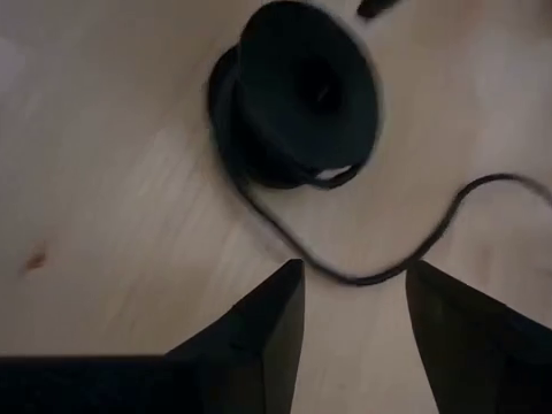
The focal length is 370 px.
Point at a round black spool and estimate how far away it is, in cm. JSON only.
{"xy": [292, 98], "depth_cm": 14.0}
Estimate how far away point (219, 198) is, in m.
0.149
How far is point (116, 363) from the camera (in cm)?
3.5
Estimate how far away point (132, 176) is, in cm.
13.2
